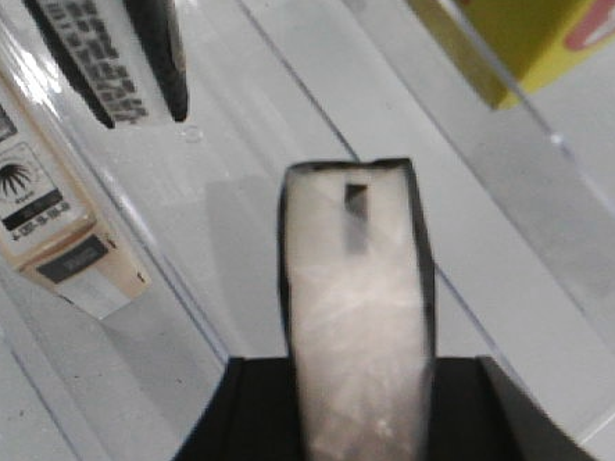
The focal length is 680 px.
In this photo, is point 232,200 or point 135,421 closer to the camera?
point 135,421

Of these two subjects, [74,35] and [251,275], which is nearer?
[74,35]

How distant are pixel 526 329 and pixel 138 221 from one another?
15.7 cm

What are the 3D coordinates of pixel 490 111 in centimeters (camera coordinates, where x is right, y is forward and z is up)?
(3.2, 11.8, 2.1)

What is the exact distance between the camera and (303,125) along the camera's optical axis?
28.2 centimetres

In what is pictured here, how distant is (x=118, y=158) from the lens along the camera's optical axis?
27.0cm

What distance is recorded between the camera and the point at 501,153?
12.2cm

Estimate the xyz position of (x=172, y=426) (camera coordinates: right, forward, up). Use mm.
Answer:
(-48, 249, -70)

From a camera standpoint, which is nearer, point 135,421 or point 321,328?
point 321,328

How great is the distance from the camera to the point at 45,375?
25.1cm

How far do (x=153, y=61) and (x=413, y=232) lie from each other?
9.1cm

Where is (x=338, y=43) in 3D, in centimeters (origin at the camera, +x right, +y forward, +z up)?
(1.3, 29.3, 8.0)

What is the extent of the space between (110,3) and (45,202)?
60mm

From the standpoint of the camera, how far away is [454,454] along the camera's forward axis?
89 millimetres

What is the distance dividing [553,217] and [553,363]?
0.519 feet

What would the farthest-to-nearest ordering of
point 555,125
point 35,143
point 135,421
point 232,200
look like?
point 555,125
point 232,200
point 135,421
point 35,143

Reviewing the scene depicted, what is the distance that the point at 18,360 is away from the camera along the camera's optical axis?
0.826 feet

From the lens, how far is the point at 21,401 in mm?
248

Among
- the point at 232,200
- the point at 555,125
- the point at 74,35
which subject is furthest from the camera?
the point at 555,125

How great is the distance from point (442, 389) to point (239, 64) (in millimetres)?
210

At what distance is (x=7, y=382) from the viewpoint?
250 mm

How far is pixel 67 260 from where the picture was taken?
0.183 meters
